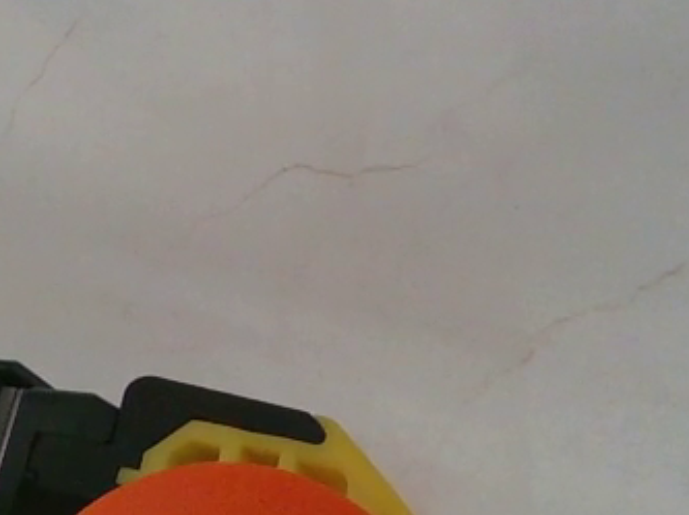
Q: What distance is the spot at [278, 79] from the camera at? Give it in metres.
A: 0.448
Q: If I'm looking through this camera, how far away is the spot at [596, 464]? Give it in metres.
A: 0.328
Q: Is the spot at [241, 176] nearer the camera than the spot at [679, 464], or is it the reverse?
A: spot at [679, 464]
Q: Tell me if the spot at [96, 340] is beyond 0.7 m from the camera. Write 1 for yes and 0 for no.
A: 0
Q: What's the spatial distance between the spot at [278, 79] and the spot at [96, 340]? Give it in metres.
A: 0.176
Q: How far does the camera sit from the spot at [512, 58]? Give it in metres.
A: 0.397
Q: the depth at the spot at [336, 352]? Give it in metres.
A: 0.385
